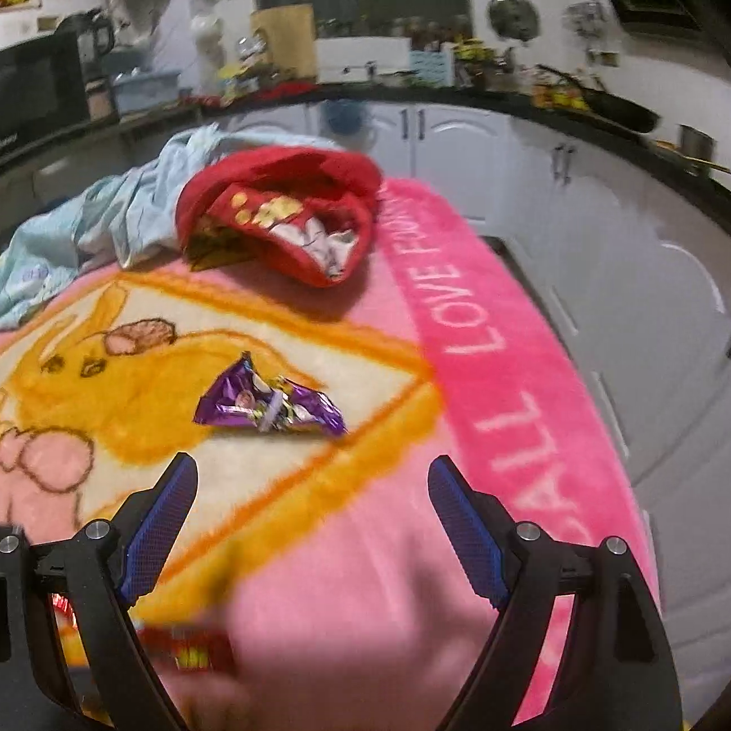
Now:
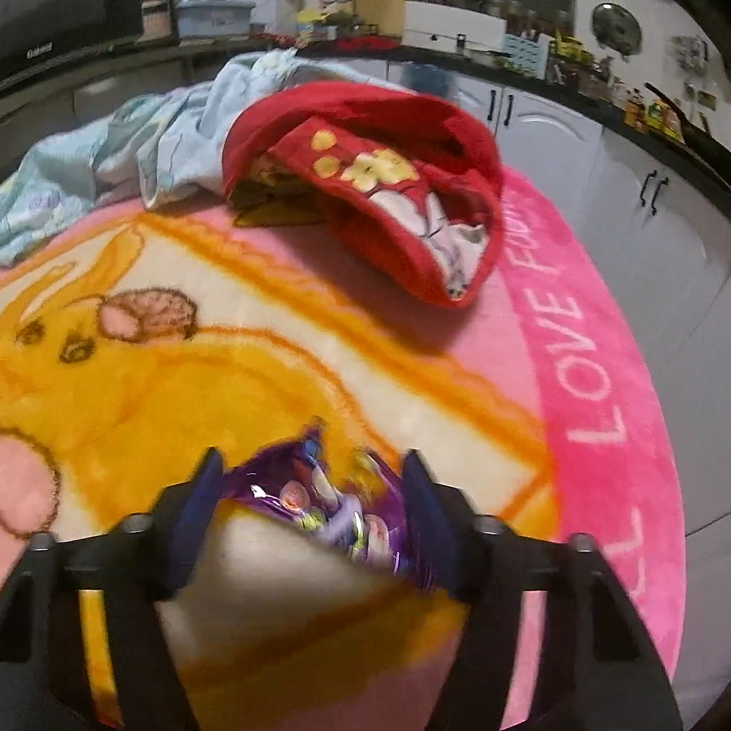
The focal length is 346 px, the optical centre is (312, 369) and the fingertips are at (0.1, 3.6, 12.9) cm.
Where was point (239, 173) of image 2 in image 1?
[188, 232]
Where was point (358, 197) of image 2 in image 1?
[263, 232]
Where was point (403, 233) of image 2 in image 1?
[291, 247]
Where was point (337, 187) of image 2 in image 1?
[250, 228]
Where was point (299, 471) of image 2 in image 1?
[244, 384]
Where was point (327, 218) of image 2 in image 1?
[256, 253]
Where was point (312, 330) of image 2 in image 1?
[251, 323]
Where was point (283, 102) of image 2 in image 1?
[211, 176]
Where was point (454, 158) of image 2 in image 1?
[332, 189]
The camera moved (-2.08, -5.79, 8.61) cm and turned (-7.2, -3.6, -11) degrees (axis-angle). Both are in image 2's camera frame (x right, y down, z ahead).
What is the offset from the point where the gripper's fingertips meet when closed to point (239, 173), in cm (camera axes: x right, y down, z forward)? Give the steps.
Match in image 1: (188, 232)
Lens distortion: too large to triangulate
Depth by eye ≈ 23.5 cm
Right of the camera ≈ -5.7 cm
Down from the camera ≈ -15.4 cm
Offset = (right, down, depth) - fingertips = (-5.7, -15.4, 23.5) - (0.1, 3.6, 12.9) = (-5.8, -19.0, 10.6) cm
Between the fingers? no
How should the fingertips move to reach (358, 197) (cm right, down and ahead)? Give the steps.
Match in image 1: (263, 232)
Lens distortion: too large to triangulate
Depth by eye ≈ 15.2 cm
Right of the camera ≈ 2.2 cm
Down from the camera ≈ -8.3 cm
Offset = (right, down, depth) - fingertips = (2.2, -8.3, 15.2) - (0.1, 3.6, 12.9) = (2.1, -11.9, 2.3) cm
Between the fingers? no
